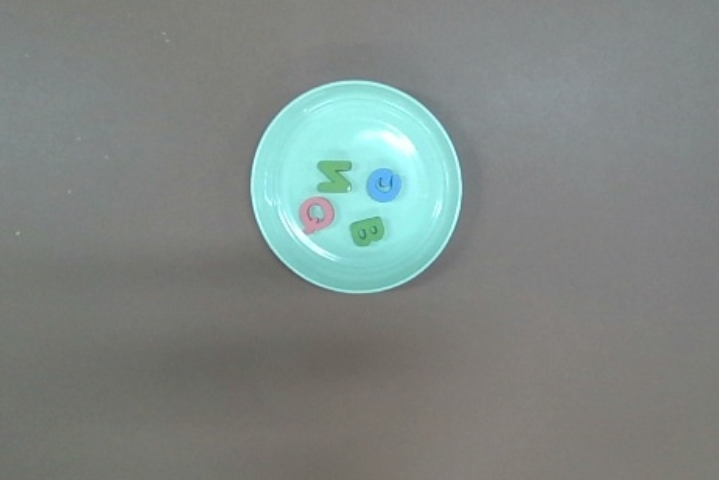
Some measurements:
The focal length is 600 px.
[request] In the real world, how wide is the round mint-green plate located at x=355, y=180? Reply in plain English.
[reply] Measured across, the round mint-green plate located at x=355, y=180 comes to 7.8 inches.
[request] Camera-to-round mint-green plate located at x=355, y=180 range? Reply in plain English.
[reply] The depth at the round mint-green plate located at x=355, y=180 is 23.0 inches.
